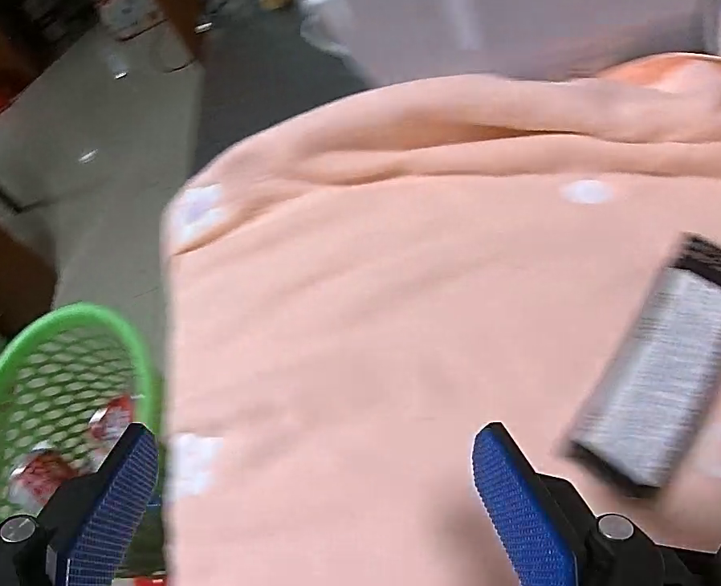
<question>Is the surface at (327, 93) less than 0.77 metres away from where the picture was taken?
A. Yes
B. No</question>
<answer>A</answer>
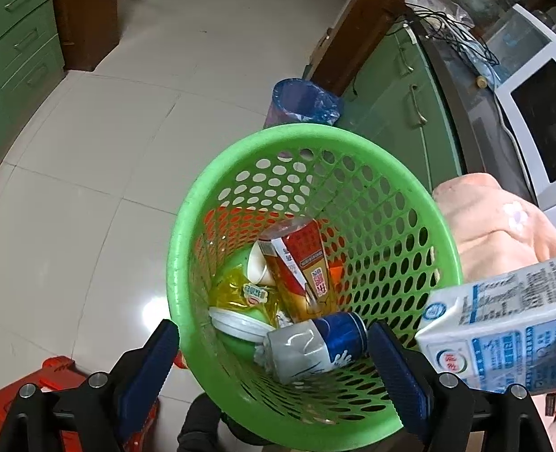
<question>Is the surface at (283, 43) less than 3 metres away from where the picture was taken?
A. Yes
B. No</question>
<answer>A</answer>
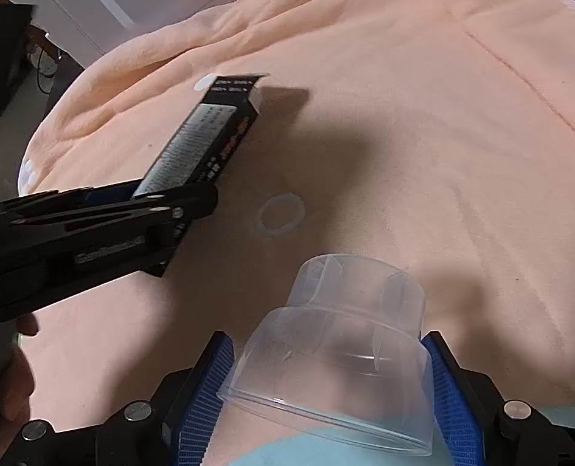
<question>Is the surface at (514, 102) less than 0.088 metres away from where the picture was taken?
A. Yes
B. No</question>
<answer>B</answer>
